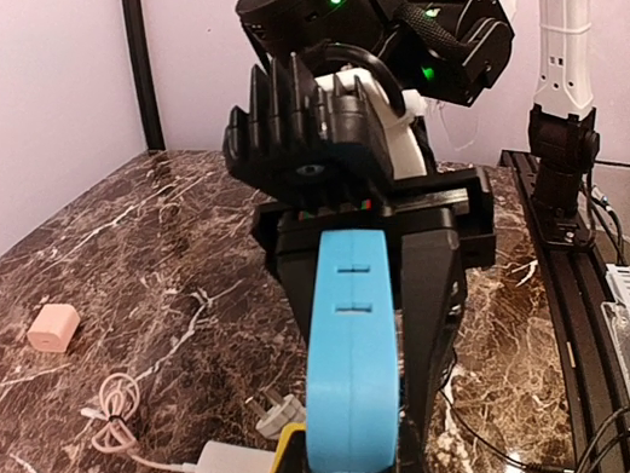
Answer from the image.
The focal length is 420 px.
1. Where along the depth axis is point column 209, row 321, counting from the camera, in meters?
0.377
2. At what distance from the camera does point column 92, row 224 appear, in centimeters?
55.4
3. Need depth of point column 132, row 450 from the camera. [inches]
10.0
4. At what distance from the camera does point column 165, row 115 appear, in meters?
0.861
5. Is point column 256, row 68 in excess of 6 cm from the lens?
Yes
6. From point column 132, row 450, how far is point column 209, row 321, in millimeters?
148
